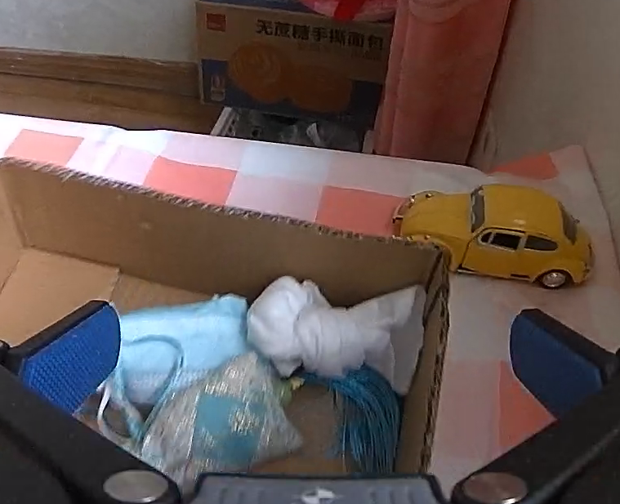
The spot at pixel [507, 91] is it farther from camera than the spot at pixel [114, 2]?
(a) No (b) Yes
(a)
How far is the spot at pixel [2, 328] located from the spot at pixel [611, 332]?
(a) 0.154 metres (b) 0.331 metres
(b)
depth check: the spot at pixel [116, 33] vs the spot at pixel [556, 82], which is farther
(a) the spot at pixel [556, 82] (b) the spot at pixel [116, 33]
(b)
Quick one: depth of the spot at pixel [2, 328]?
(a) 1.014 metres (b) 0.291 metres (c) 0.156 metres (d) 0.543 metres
(b)
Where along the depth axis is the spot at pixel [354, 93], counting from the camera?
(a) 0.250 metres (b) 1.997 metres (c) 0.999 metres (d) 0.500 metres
(c)
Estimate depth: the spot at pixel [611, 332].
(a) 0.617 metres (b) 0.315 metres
(b)
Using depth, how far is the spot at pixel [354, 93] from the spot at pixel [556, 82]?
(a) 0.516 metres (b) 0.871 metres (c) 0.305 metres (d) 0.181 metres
(a)
